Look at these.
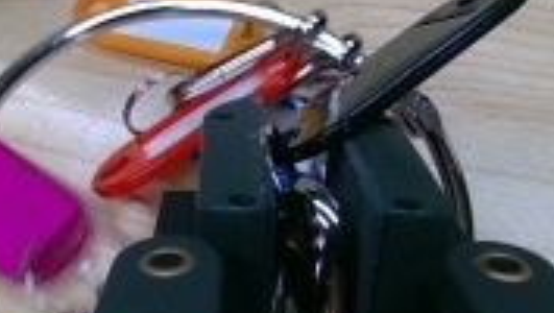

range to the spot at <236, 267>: 0.080 metres
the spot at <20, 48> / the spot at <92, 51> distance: 0.018 metres
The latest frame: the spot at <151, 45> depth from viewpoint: 0.155 metres
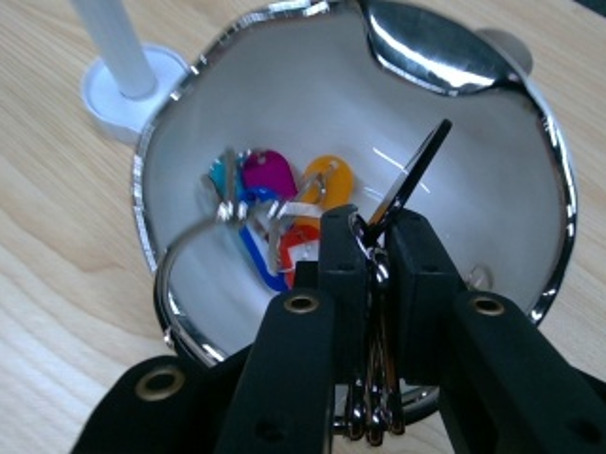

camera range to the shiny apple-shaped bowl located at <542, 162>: 0.112 metres
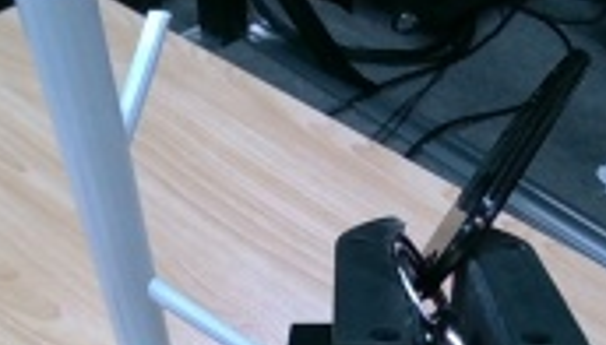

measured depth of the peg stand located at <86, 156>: 0.229 metres
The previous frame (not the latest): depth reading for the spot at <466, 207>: 0.155 metres
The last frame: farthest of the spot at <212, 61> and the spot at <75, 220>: the spot at <212, 61>
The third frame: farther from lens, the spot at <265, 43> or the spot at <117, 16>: the spot at <265, 43>
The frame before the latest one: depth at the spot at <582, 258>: 0.204 metres
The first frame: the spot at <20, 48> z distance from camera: 0.160 metres
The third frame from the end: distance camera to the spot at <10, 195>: 0.131 metres
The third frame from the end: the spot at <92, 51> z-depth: 0.159 metres
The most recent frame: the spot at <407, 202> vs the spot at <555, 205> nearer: the spot at <407, 202>
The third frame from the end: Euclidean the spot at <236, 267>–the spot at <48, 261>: 0.064 metres
